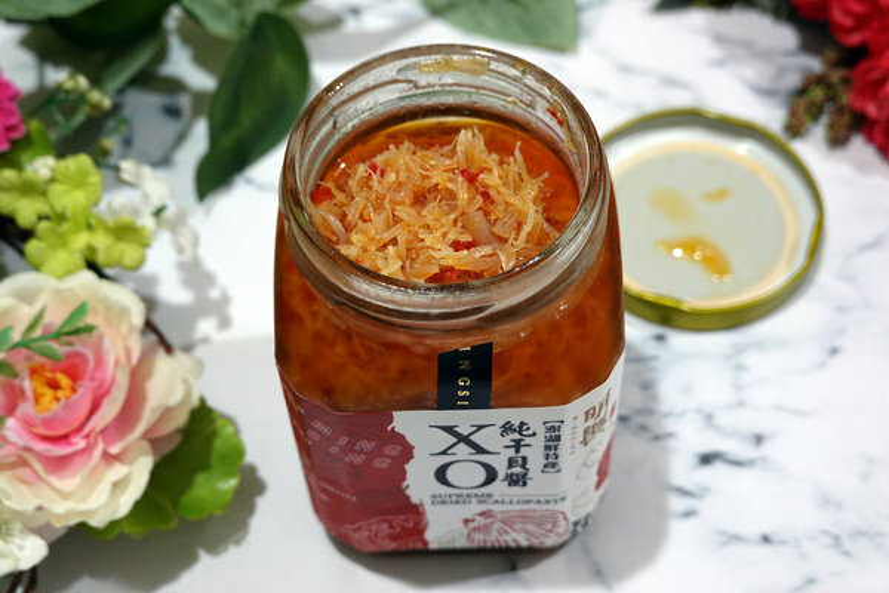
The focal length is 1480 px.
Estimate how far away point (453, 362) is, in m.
0.30
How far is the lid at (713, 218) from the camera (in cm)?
41.2
